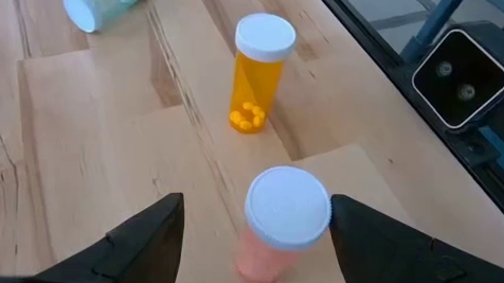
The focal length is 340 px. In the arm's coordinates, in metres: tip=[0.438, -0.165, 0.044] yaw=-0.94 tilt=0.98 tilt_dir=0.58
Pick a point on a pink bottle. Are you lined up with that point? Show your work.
Pink bottle: at (285, 226)
Where the gripper would land if lowered straight down: (263, 211)
Offset right in the picture ≈ 0.007 m
Offset up in the picture ≈ -0.006 m
Picture right, in the arm's axes = (cos(yaw), sin(yaw)) = (cos(-0.94), sin(-0.94)) = (0.590, -0.808)
Picture up, in the arm's axes = (-sin(yaw), cos(yaw)) = (0.808, 0.590)
Move = offset right × picture right + offset up × picture up = 0.007 × (0.590, -0.808) + (-0.006) × (0.808, 0.590) = (-0.001, -0.009) m
Goal = tip + move = (0.438, -0.165) + (-0.001, -0.009) = (0.437, -0.174) m
Length of the move = √((-0.001)² + (-0.009)²) = 0.009 m
Lined up (within 0.02 m)? 0.009 < 0.02, so yes
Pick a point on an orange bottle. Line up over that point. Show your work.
Orange bottle: at (256, 75)
Where the gripper would land if lowered straight down: (263, 211)
Offset right in the picture ≈ 0.003 m
Offset up in the picture ≈ 0.075 m
Picture right, in the arm's axes = (cos(yaw), sin(yaw)) = (cos(-0.94), sin(-0.94)) = (0.590, -0.808)
Picture up, in the arm's axes = (-sin(yaw), cos(yaw)) = (0.808, 0.590)
Move = offset right × picture right + offset up × picture up = 0.003 × (0.590, -0.808) + 0.075 × (0.808, 0.590) = (0.062, 0.042) m
Goal = tip + move = (0.438, -0.165) + (0.062, 0.042) = (0.500, -0.123) m
Length of the move = √(0.062² + 0.042²) = 0.075 m
Lined up before moving (within 0.02 m)? 0.075 ≥ 0.02, so no
